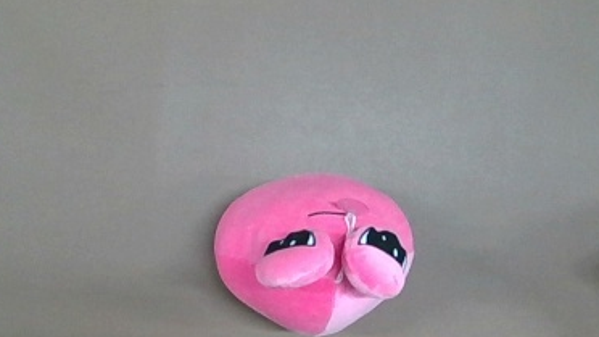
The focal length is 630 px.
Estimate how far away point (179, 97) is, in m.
0.64
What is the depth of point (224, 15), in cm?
63.8
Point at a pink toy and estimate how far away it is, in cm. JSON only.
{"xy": [313, 249], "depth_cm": 47.3}
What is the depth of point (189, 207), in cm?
65.4
